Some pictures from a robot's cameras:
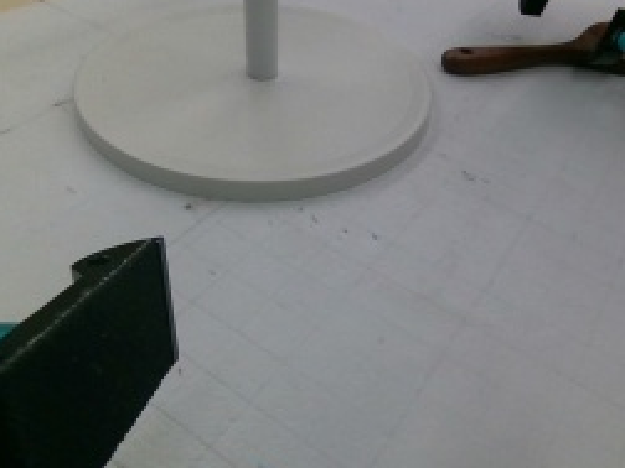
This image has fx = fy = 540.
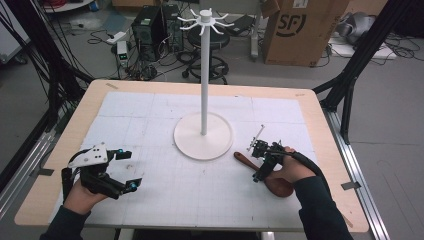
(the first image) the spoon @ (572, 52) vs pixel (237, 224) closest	Pixel (237, 224).
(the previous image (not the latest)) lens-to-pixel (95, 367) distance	7.3 cm.
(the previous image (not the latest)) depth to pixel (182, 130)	28.8 cm.
